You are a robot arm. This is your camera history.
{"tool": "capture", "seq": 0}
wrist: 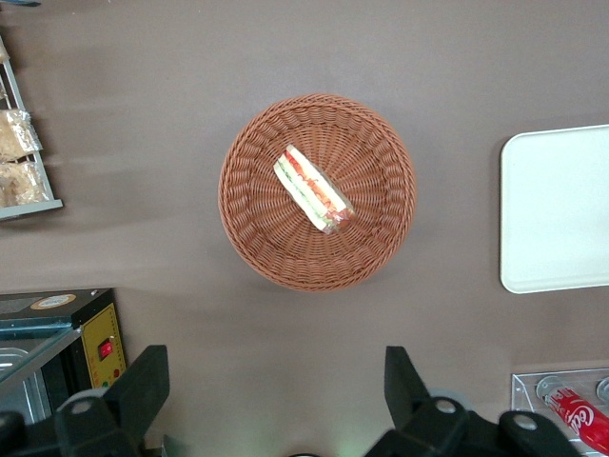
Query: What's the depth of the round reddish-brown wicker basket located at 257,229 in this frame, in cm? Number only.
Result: 59.8
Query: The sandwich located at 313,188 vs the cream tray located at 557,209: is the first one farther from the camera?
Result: No
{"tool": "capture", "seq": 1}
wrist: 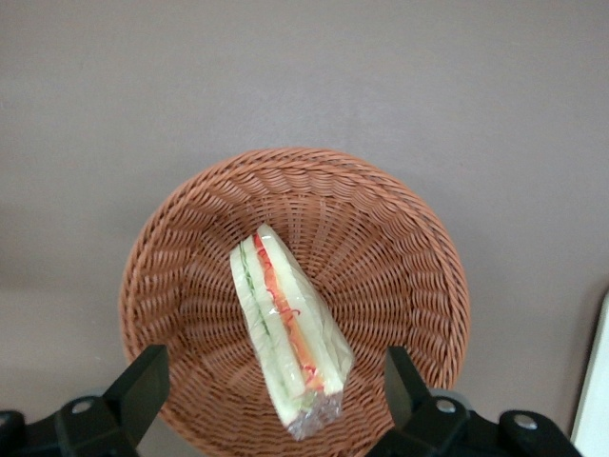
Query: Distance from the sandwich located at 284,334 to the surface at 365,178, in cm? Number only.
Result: 13.1
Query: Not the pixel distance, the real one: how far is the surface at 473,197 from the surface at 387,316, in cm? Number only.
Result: 13.7
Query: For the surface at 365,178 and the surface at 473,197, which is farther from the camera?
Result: surface at 473,197
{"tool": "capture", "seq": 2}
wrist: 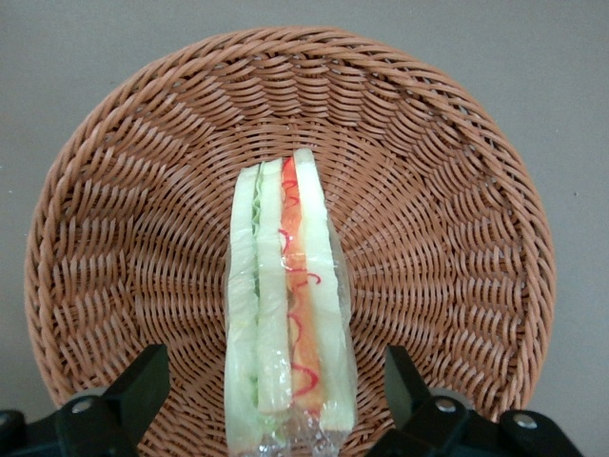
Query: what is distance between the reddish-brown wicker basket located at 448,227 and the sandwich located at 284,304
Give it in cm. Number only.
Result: 13.7
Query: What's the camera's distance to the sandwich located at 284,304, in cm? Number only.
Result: 15.5
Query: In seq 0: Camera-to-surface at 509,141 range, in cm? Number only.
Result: 57.5
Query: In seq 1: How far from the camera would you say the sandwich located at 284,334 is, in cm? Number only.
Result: 26.0
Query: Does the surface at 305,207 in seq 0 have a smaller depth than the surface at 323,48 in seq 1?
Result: No
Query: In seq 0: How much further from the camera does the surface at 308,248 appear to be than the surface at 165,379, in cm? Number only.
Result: 46.1
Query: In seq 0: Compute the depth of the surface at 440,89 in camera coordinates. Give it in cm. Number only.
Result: 56.7
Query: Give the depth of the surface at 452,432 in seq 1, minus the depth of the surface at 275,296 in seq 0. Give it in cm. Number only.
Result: -54.7
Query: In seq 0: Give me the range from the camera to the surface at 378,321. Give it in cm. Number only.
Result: 64.6
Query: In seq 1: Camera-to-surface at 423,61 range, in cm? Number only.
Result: 32.6
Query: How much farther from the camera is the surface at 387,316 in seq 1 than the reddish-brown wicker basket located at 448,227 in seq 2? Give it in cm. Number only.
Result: 10.6
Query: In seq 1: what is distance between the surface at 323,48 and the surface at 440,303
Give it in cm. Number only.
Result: 24.5
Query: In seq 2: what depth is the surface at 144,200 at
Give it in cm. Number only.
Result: 23.8
